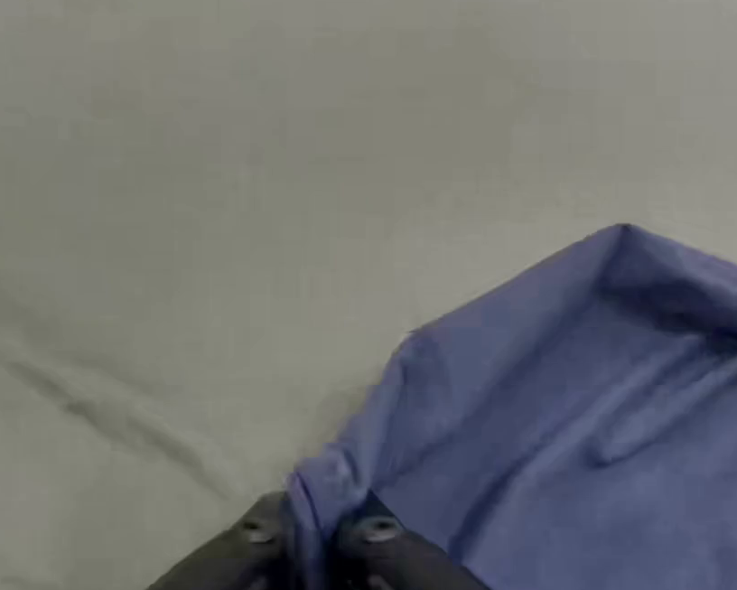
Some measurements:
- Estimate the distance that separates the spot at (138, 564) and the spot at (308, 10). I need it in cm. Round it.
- Looks like 36cm.
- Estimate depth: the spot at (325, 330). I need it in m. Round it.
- I'd estimate 0.19m.
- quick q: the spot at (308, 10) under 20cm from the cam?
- No
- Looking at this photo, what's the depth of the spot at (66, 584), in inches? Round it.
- Looks like 5in.
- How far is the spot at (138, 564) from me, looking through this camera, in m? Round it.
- 0.14m, roughly.
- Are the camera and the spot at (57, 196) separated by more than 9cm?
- Yes
